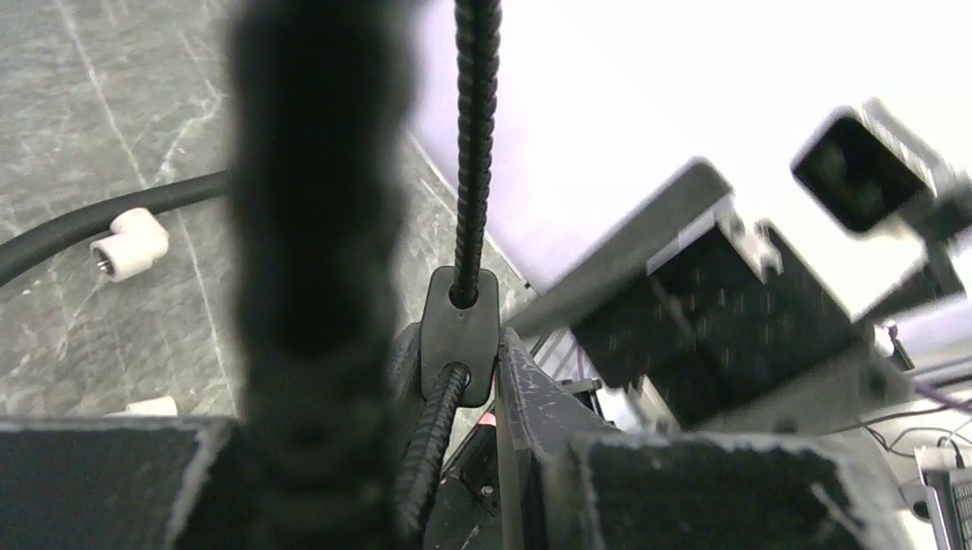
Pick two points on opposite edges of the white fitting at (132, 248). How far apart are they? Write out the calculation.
True size ≈ 4.9 cm
Opposite edges: (111, 224), (148, 267)
Apparent size = √((148 - 111)² + (267 - 224)²) = 57 px
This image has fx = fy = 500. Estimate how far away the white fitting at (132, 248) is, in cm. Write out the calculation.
Distance from the camera = focal length · true size / apparent size = 500 · 4.9 / 57 = 43.0 cm
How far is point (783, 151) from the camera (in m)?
0.61
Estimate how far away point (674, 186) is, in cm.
20.3
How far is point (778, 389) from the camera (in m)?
0.18
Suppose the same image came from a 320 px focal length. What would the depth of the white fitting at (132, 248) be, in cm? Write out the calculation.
Distance from the camera = focal length · true size / apparent size = 320 · 4.9 / 57 = 27.5 cm
